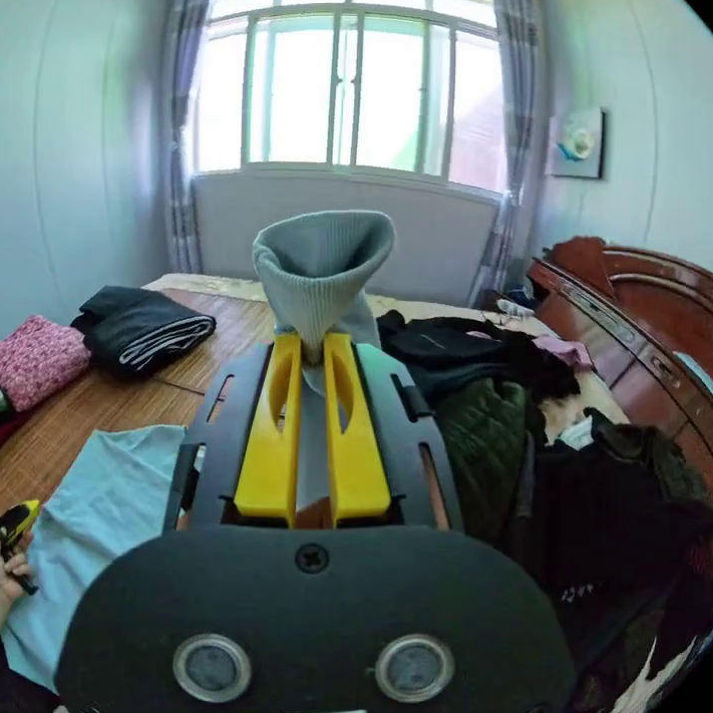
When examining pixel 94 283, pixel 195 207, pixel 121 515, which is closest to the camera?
pixel 121 515

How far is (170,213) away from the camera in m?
1.939

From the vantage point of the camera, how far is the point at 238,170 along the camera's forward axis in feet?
6.304

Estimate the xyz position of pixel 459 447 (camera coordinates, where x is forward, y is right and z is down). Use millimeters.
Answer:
(478, 189, 163)

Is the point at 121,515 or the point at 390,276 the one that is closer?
the point at 121,515

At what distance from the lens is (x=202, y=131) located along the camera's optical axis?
1763mm

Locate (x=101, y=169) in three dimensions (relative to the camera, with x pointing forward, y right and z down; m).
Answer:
(1.188, -1.797, -1.367)

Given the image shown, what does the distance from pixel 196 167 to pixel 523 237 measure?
2987 millimetres

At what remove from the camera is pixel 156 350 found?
76.0 cm

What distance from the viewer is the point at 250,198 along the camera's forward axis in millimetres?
2015

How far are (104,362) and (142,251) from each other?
183.2 centimetres

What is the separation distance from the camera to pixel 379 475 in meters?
0.069

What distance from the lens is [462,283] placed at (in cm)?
234.8

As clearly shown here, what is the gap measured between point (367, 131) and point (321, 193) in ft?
2.118

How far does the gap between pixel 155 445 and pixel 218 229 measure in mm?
2198

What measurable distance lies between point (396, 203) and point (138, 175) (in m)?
2.163

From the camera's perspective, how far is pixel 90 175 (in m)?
1.119

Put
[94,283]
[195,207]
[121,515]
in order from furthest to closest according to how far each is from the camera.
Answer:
[195,207] > [94,283] > [121,515]

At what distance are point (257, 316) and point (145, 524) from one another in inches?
39.26

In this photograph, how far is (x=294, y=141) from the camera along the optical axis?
1910 millimetres

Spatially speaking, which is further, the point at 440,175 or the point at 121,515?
the point at 440,175

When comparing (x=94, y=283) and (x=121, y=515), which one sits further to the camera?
(x=94, y=283)

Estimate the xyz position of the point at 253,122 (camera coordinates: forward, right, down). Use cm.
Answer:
(179.2, -82.1, -201.6)
